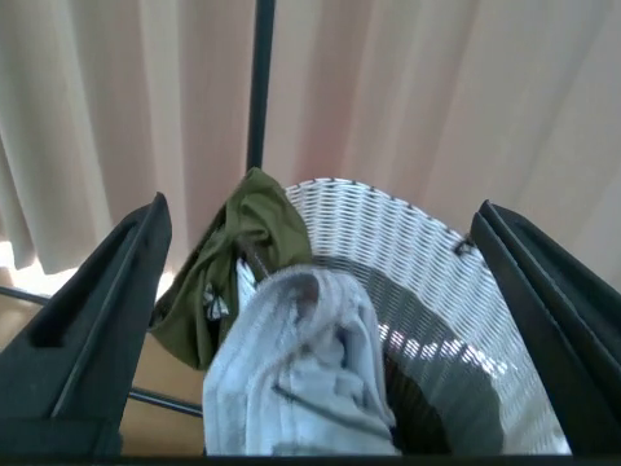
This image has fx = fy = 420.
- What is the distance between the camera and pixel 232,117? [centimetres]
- 75.6 centimetres
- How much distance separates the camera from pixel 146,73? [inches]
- 27.9 inches
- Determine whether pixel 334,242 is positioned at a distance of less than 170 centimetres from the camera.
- yes
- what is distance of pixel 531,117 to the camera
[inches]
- 29.8 inches
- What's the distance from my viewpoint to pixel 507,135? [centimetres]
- 78.1 centimetres
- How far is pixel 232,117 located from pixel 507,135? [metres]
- 0.501 metres
